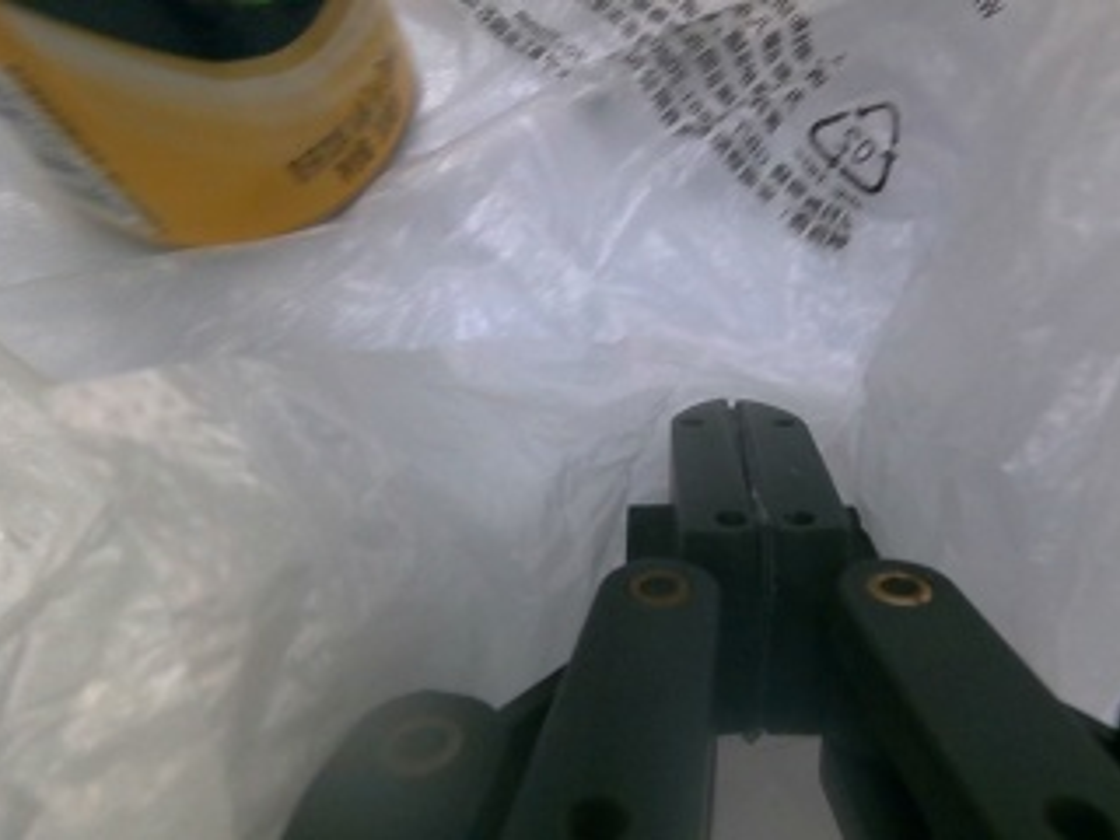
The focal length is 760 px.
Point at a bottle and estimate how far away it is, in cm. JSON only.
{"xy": [187, 120], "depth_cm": 10.0}
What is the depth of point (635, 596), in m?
0.069
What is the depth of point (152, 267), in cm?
12.0
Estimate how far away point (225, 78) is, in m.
0.098
